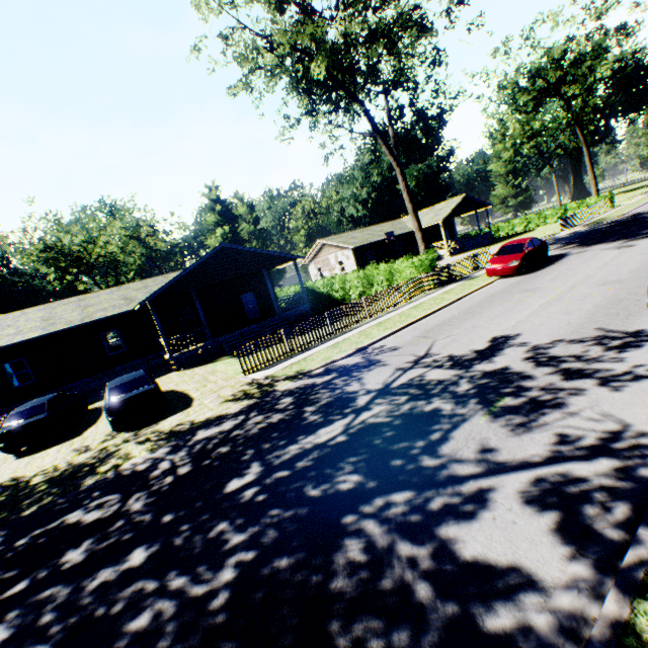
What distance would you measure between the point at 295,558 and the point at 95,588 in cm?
315

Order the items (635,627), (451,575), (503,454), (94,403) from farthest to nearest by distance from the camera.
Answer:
(94,403) > (503,454) > (451,575) > (635,627)

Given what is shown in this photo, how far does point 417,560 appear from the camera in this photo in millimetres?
3762

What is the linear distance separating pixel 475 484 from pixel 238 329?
66.4 feet

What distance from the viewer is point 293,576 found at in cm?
403

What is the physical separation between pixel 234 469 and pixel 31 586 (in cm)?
345

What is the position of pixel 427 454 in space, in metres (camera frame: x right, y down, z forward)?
(1.76, 2.21, 5.51)

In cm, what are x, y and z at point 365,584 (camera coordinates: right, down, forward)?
(46, 295, 367)

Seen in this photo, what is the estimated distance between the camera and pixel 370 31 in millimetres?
18250

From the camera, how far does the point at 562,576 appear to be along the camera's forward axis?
3.18m

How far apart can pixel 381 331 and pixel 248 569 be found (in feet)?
35.3

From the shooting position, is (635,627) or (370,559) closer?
(635,627)

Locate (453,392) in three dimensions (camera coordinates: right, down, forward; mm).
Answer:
(2903, 1537, 7285)

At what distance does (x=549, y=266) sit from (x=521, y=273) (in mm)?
1408

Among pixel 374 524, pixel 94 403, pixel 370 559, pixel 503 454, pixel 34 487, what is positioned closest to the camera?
pixel 370 559

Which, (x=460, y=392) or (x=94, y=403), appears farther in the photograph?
(x=94, y=403)

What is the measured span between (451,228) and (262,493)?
48.9m

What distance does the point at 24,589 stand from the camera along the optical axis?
5.21 m

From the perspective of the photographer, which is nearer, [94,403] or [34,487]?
[34,487]

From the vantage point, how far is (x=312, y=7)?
57.0 feet

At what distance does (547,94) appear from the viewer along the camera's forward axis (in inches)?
1416

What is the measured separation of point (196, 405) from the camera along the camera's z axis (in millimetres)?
11875

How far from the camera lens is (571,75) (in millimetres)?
36500
